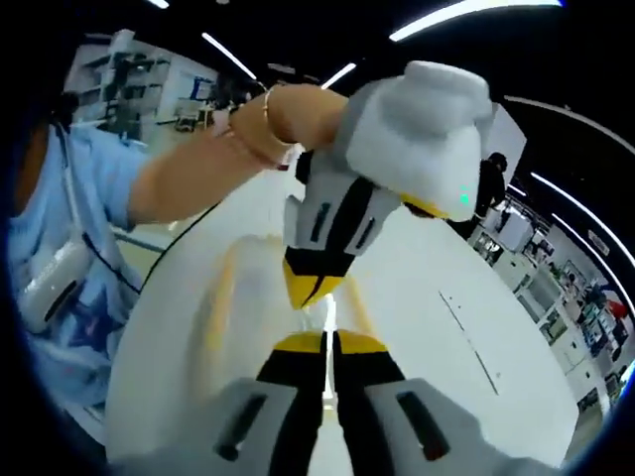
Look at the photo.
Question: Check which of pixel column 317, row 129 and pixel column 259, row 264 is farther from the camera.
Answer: Pixel column 259, row 264 is the farther one.

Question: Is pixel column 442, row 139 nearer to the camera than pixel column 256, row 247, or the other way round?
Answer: Pixel column 442, row 139 is closer to the camera.

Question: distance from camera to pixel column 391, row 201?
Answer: The depth is 151 mm.

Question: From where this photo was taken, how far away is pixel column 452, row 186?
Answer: Approximately 75 mm.

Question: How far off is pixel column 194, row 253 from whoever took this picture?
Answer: The camera is 274 mm from pixel column 194, row 253.

